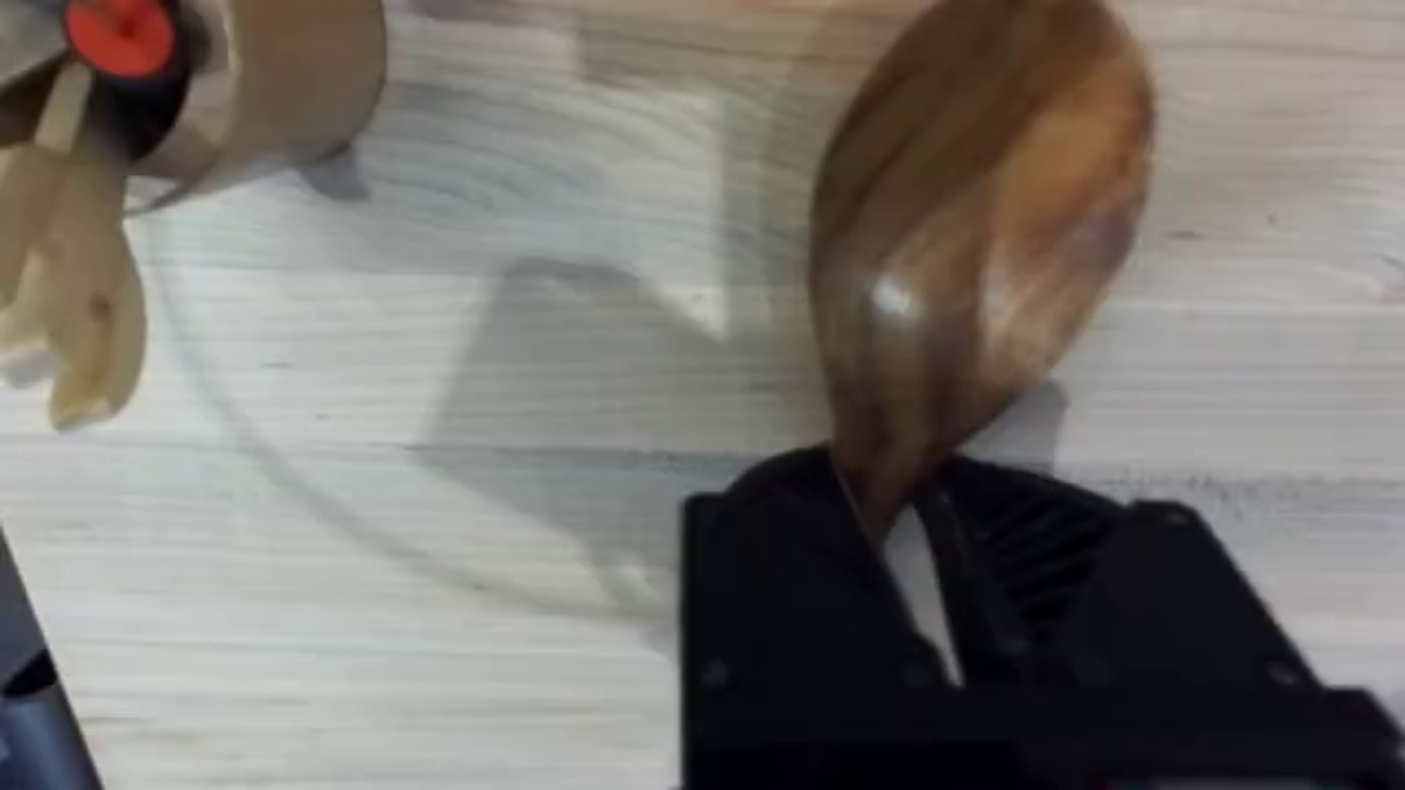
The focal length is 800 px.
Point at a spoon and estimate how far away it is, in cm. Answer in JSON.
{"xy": [991, 220], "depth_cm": 16.1}
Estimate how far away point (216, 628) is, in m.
0.238
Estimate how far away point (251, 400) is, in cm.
20.6
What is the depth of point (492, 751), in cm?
25.6
